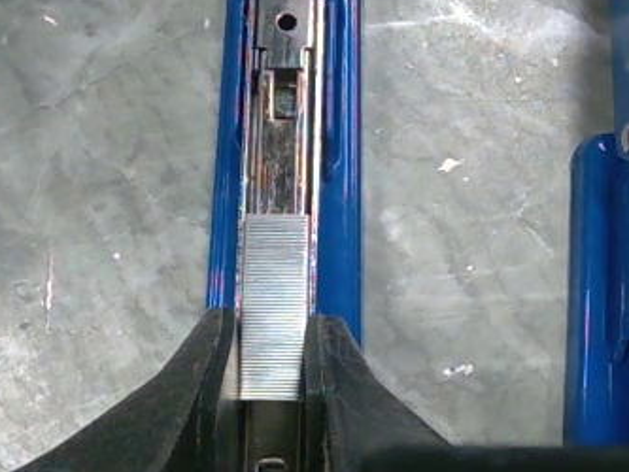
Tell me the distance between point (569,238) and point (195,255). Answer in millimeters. 86 millimetres
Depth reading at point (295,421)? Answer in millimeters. 147 millimetres
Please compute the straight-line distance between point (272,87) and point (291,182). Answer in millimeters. 21 millimetres
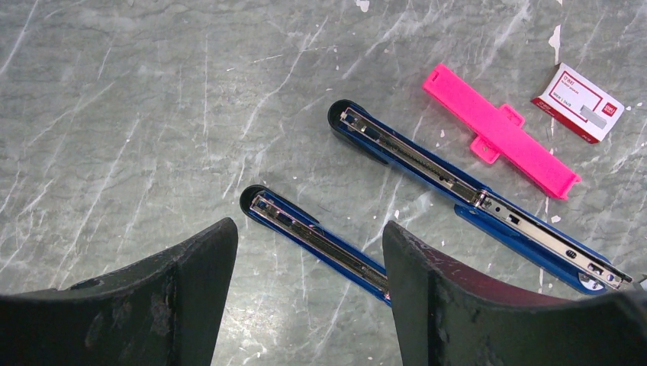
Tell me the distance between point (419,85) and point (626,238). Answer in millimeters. 233 millimetres
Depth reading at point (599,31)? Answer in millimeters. 297 millimetres
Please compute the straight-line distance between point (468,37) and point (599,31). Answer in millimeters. 121 millimetres
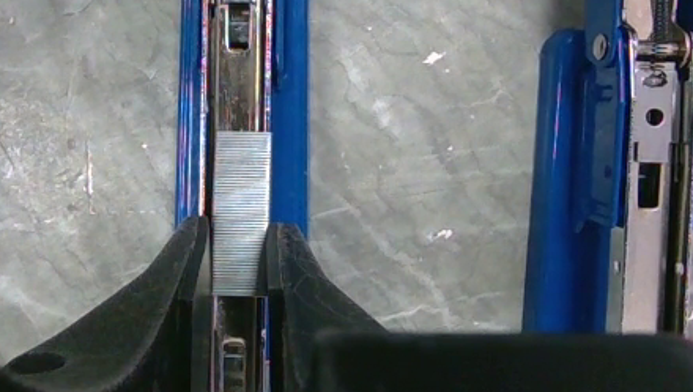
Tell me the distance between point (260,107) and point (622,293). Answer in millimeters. 94 millimetres
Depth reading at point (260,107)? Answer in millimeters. 149 millimetres
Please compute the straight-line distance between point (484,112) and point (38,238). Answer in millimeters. 125 millimetres
